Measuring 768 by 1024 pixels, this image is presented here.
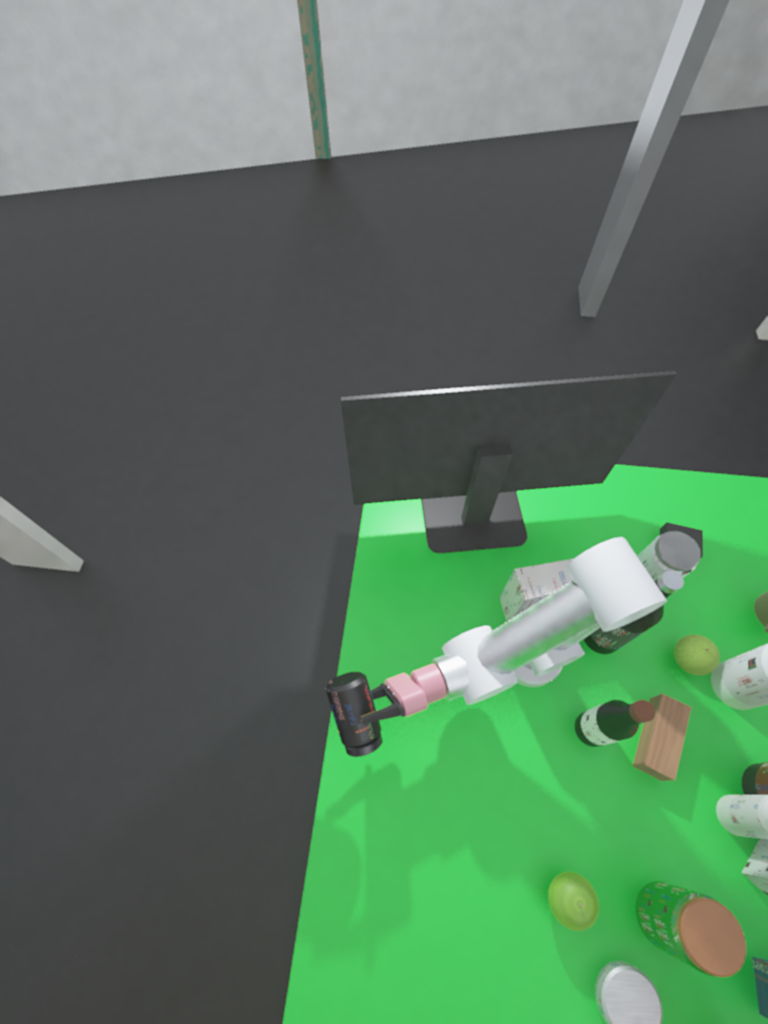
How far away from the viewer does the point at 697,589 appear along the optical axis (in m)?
1.083

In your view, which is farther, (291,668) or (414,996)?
(291,668)

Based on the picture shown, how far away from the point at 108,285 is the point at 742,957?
9.933 ft

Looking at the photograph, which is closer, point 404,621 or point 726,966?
point 726,966

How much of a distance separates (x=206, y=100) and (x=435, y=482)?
2.793 m

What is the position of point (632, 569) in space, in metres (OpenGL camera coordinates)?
(0.326, -0.075, -0.687)

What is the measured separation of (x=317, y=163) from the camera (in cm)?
296.5

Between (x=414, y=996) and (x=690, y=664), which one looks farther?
(x=690, y=664)

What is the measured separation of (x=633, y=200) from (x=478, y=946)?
7.308 ft

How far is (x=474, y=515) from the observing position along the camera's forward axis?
43.43 inches

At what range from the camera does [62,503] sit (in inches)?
75.38

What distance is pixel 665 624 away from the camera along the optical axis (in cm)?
104.9

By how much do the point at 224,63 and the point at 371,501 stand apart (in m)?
2.721

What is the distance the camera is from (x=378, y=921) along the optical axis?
0.827 m

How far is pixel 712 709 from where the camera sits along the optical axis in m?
0.971

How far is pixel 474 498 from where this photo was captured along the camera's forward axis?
103.9cm

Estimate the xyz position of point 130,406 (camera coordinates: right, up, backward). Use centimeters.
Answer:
(-103.2, 42.9, -213.0)

